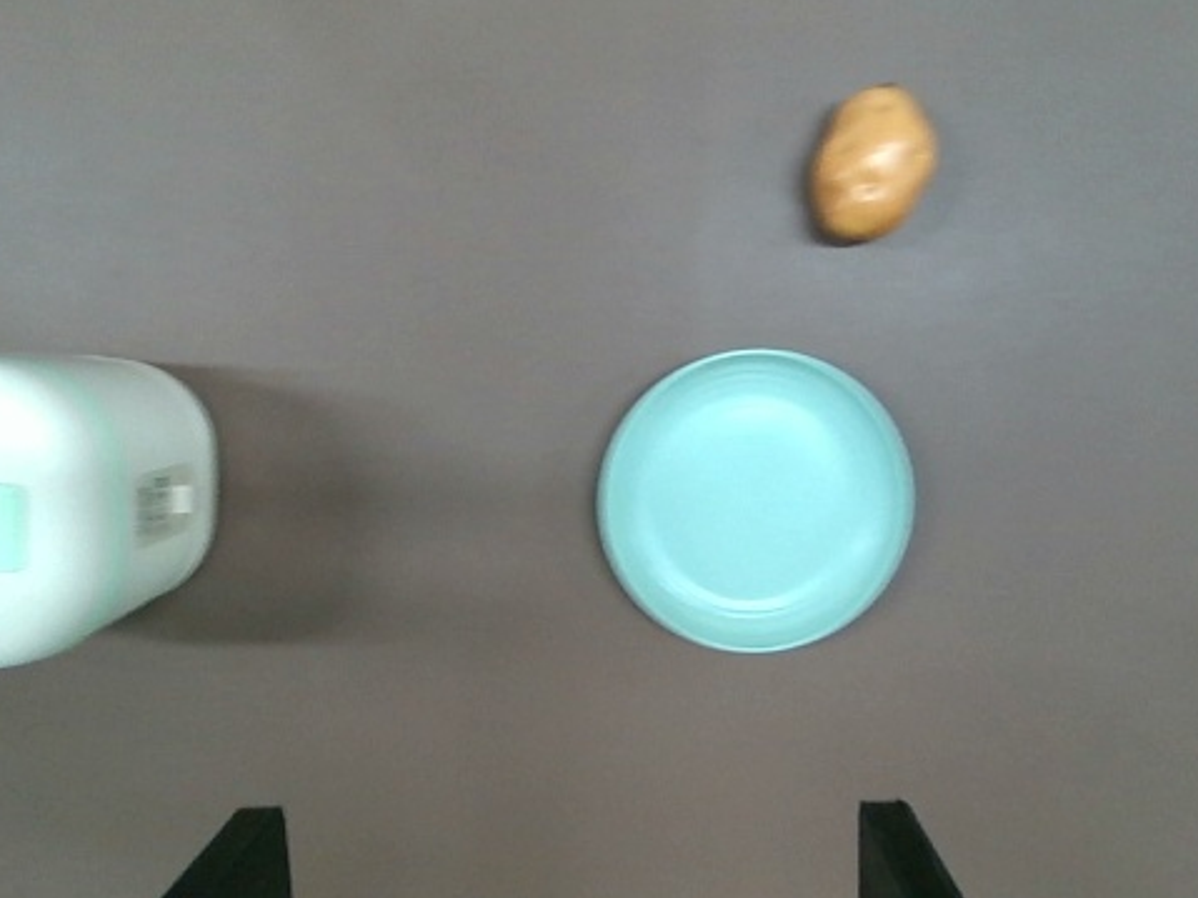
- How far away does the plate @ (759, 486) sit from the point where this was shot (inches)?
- 25.0in
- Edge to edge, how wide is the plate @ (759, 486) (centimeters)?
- 20.3cm
